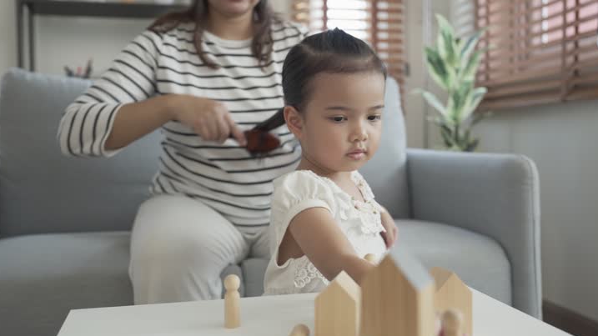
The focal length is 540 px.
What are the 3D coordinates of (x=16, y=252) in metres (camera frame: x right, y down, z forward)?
(-0.71, 0.21, 1.36)

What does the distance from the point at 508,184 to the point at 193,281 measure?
870 mm

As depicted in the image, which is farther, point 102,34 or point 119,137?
point 102,34

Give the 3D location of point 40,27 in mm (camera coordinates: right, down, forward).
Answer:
(-1266, -686, 2669)

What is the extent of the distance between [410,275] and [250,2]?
3.55 feet

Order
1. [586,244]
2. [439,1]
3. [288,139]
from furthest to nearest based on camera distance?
1. [439,1]
2. [586,244]
3. [288,139]

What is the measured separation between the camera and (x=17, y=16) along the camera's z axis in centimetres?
246

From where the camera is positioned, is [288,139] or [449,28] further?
[449,28]

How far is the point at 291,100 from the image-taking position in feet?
2.93

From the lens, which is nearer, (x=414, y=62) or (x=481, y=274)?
(x=481, y=274)

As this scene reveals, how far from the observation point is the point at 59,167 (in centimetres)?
168

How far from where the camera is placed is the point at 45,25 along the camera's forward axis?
8.77 feet

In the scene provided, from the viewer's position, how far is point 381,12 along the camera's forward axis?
2.95 metres

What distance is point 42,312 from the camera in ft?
3.98

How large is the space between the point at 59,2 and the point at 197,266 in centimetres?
188

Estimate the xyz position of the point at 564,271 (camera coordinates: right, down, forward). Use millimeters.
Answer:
(1027, 400, 2104)

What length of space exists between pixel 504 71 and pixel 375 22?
0.74 meters

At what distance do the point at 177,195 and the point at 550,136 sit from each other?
156 cm

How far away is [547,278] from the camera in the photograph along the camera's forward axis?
2.21m

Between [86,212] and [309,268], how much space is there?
1.10 metres

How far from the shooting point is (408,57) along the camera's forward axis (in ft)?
9.80

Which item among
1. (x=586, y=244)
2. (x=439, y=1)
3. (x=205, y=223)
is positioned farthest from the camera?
(x=439, y=1)

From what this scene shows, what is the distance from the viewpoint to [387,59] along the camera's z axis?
9.61ft
